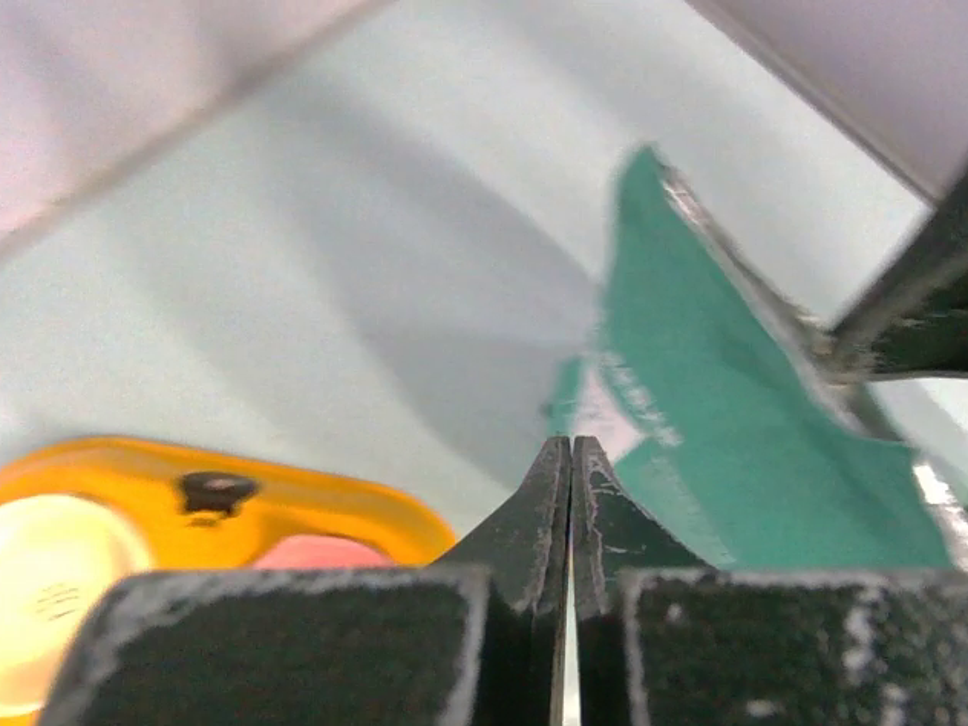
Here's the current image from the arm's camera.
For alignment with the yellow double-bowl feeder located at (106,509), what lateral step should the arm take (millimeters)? It's 305 mm left.
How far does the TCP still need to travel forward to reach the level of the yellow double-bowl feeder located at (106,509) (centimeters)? 11.8 cm from the fingertips.
